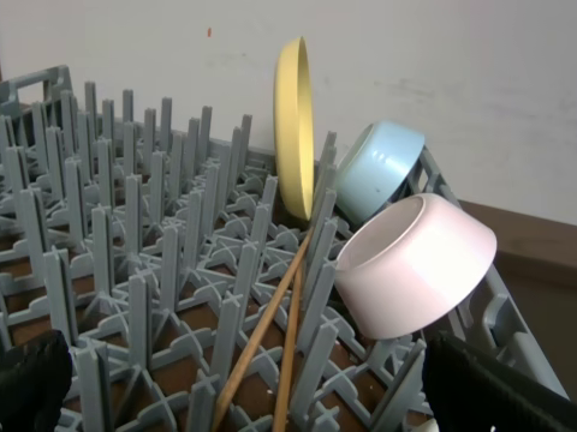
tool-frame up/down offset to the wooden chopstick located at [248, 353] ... 12 cm down
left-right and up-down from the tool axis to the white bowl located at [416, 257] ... 11 cm right, 6 cm down
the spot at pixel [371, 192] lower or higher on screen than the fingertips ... higher
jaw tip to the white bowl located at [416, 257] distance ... 18 cm
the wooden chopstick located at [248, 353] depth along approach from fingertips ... 12 cm
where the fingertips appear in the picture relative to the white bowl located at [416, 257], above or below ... below
